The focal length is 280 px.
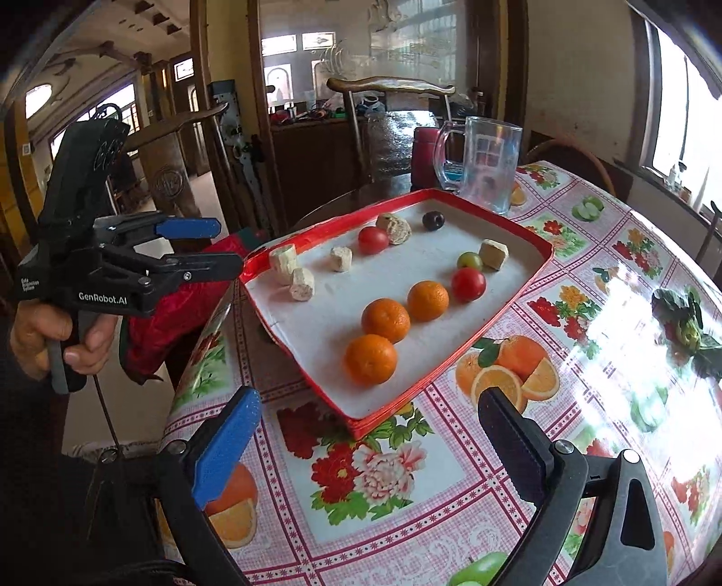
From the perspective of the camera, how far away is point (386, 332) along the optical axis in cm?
19.7

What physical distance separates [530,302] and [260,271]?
0.926 feet

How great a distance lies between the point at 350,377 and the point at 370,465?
0.218ft

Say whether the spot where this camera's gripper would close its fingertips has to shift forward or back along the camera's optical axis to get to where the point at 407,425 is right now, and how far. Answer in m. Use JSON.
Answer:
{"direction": "forward", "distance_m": 0.042}

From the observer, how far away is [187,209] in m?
0.629

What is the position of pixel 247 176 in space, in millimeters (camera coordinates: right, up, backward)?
(-547, 607, -1073)

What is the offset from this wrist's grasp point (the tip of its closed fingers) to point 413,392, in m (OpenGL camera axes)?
(0.025, -0.012, -0.028)

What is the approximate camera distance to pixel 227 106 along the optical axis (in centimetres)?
56.7

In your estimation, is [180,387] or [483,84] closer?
[180,387]

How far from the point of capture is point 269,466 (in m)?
0.150

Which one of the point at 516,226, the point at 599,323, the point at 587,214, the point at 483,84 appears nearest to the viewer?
the point at 599,323

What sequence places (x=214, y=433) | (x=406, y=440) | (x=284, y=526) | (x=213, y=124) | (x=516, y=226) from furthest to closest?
(x=213, y=124) > (x=516, y=226) > (x=406, y=440) > (x=284, y=526) > (x=214, y=433)

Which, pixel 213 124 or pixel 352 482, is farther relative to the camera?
pixel 213 124

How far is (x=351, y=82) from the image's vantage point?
568 millimetres

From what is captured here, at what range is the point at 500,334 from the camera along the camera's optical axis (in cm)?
22.1

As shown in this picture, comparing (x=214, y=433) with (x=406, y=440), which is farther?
(x=406, y=440)

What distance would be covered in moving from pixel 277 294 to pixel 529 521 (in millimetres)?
284

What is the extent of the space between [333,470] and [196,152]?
4797 millimetres

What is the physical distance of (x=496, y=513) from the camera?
121mm

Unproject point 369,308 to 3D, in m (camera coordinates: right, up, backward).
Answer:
(0.001, 0.002, -0.205)

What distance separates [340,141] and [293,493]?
1265 mm

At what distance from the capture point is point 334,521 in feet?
0.413

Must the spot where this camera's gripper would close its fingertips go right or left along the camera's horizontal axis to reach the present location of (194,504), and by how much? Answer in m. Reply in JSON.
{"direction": "left", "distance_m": 0.042}

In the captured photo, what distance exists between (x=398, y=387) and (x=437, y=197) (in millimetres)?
299

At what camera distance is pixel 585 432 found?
147 millimetres

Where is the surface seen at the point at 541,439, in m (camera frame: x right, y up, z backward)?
(0.055, -0.041, -0.068)

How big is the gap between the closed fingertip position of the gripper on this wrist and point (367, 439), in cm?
5.9
